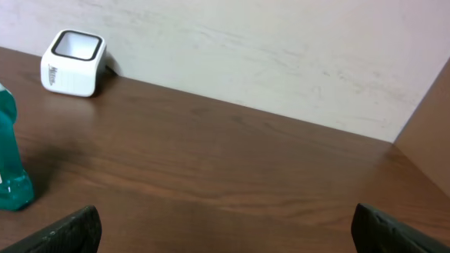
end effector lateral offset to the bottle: 7.7 in to the left.
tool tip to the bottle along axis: 4.4 in.
